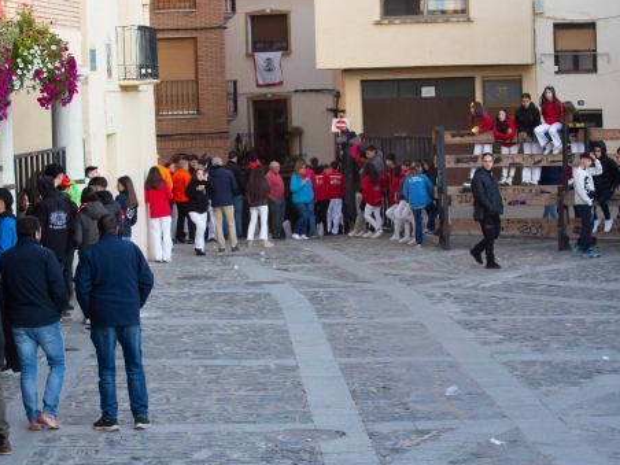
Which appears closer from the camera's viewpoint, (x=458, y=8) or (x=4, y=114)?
(x=4, y=114)

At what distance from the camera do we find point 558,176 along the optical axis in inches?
973

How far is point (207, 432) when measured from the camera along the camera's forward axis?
10.3 metres

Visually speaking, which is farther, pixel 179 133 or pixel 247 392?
pixel 179 133

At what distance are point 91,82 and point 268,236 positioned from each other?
6182mm

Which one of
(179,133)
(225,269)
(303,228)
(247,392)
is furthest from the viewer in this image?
(179,133)

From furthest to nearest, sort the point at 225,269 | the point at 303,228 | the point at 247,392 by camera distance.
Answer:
the point at 303,228, the point at 225,269, the point at 247,392

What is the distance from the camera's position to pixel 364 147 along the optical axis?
28472mm

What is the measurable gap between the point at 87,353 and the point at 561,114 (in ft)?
44.6

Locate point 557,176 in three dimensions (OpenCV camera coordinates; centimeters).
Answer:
(482, -110, 2477)

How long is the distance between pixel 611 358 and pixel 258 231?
55.8 ft

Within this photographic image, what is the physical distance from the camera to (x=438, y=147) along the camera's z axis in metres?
24.2

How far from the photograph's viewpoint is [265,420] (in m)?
10.7

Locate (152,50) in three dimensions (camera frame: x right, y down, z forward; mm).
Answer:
(-3173, -3686, 25638)

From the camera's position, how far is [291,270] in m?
21.6

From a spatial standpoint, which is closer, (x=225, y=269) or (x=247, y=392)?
(x=247, y=392)

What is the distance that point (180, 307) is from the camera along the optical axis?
1719 cm

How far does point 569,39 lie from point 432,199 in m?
9.78

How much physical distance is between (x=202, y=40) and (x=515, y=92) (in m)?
10.6

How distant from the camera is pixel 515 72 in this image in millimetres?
32937

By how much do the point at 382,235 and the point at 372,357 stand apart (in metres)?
14.3

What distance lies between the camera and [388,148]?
1124 inches

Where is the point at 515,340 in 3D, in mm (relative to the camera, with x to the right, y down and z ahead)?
(2322, 1227, 14433)
